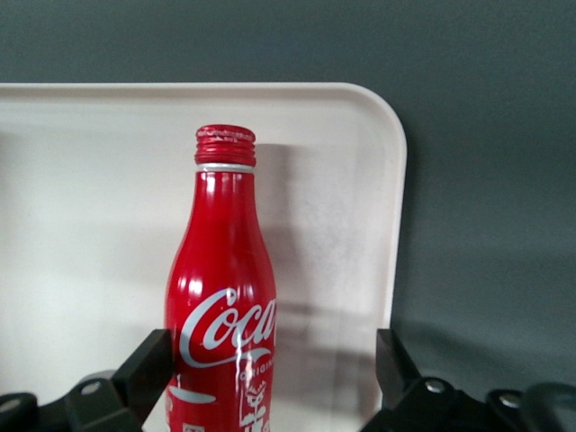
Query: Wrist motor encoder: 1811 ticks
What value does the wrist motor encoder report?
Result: 1811 ticks
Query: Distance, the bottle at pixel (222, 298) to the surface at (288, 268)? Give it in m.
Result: 0.060 m
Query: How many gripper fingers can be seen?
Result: Two
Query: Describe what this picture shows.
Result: A red Coca-Cola bottle lies on a white tray on a dark grey-green surface, with black gripper fingers at the bottom of the view.
